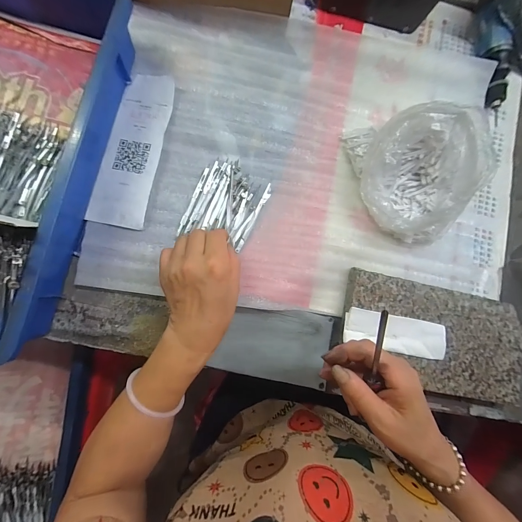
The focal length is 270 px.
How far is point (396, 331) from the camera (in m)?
0.334
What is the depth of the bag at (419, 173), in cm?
34.6
